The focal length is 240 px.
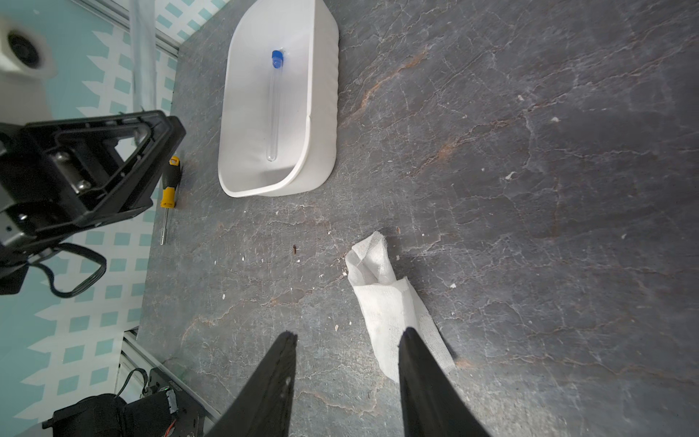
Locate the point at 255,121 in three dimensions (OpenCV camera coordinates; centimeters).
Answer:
(-13.2, -12.4, 36.3)

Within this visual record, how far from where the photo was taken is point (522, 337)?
0.178 meters

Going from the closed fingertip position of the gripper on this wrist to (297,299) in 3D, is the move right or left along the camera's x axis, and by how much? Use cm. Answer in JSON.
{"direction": "left", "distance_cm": 5.8}

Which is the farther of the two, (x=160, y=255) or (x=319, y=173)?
(x=160, y=255)

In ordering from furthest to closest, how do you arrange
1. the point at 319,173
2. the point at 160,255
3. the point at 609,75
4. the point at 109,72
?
the point at 109,72
the point at 160,255
the point at 319,173
the point at 609,75

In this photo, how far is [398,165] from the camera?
0.824 ft

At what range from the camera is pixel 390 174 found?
255 mm

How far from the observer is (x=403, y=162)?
0.815 feet

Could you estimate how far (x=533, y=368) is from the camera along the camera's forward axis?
0.172 metres

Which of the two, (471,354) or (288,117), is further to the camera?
(288,117)

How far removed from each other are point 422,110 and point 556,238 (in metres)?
0.152

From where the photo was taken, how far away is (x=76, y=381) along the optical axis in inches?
21.56

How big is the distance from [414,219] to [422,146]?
0.067 metres

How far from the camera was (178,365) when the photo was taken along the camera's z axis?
1.461 feet

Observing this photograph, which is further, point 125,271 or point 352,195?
point 125,271

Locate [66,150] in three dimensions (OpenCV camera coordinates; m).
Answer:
(-0.194, -0.040, 0.170)

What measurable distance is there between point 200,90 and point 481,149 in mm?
591

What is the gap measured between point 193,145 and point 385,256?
510 millimetres

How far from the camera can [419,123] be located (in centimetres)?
24.5

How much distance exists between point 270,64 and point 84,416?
20.87 inches

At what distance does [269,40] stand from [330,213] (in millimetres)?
273

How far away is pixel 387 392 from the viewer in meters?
0.228

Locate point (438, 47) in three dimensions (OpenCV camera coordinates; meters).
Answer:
(0.095, -0.153, 0.243)

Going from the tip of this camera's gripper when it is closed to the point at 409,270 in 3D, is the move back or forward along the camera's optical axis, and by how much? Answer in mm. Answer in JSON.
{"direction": "forward", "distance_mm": 136}

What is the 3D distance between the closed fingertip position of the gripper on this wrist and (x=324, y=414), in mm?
226

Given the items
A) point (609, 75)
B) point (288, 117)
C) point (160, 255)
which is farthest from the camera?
point (160, 255)

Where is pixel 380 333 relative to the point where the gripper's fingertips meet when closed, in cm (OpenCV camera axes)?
(3.1, 4.7, 11.6)
